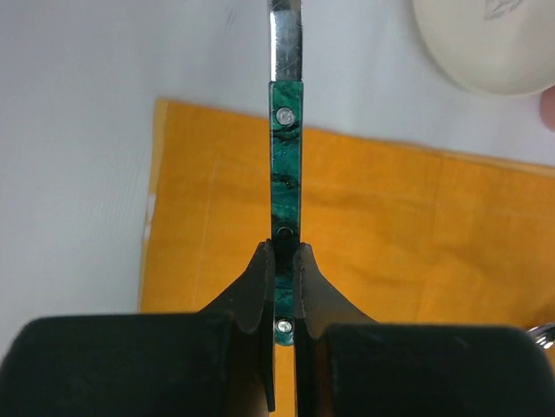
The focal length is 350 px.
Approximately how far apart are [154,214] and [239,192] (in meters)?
0.080

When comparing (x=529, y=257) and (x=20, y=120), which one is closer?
(x=20, y=120)

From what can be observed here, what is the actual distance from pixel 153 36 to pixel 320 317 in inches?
11.66

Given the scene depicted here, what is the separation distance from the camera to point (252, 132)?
1.029ft

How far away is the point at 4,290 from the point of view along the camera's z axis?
12.46 inches

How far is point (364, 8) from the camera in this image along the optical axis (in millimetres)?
307

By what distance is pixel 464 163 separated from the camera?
1.135ft

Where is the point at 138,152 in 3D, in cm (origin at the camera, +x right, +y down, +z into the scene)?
(-12.2, -4.9, 30.7)

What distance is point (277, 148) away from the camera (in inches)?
4.62

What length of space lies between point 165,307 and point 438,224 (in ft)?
0.936

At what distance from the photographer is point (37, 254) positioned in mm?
313

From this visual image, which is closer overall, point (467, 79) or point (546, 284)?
point (467, 79)

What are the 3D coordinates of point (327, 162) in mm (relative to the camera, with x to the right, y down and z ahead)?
(48, -44, 328)

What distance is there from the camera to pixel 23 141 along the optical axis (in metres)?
0.294

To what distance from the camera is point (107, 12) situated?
283 mm

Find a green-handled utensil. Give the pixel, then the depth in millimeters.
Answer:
(286,163), 119 millimeters

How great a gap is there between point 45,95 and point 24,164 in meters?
0.062

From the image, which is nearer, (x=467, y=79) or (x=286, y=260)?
(x=286, y=260)
